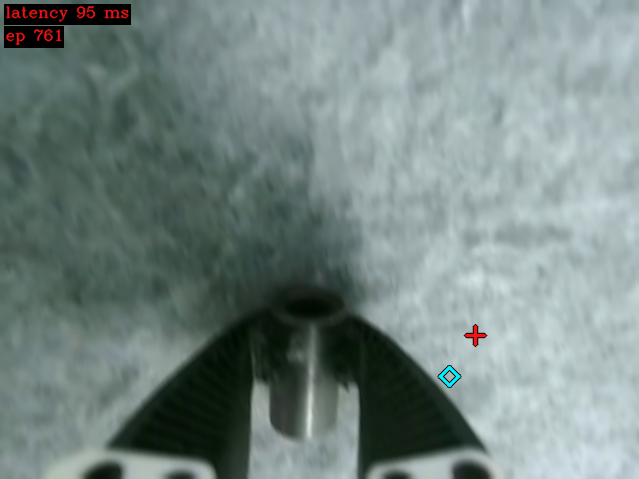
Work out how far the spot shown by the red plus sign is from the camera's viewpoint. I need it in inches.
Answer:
4.7
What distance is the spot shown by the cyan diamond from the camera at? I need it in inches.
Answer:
4.8
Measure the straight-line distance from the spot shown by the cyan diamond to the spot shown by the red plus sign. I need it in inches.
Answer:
0.5
